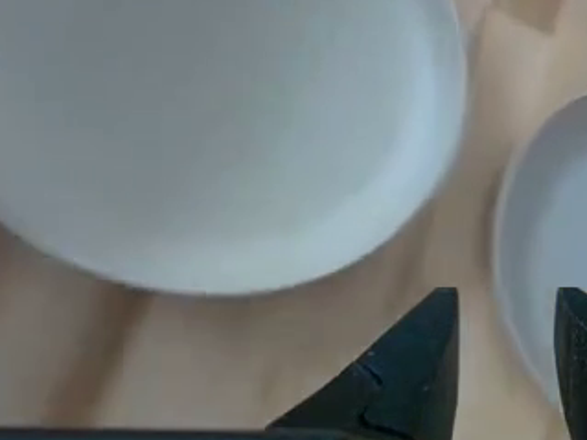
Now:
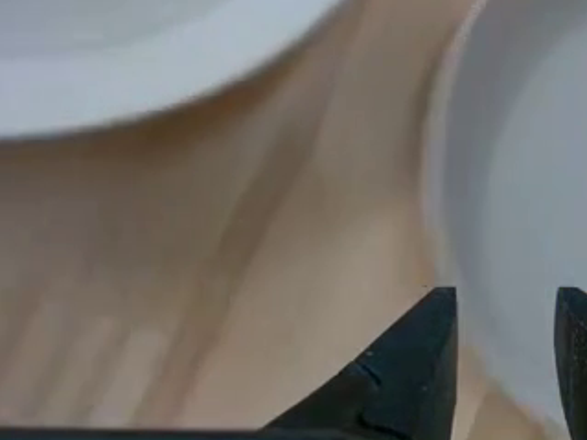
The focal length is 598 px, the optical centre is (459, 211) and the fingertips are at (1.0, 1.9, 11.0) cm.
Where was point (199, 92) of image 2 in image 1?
[353, 260]
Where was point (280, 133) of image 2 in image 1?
[398, 268]
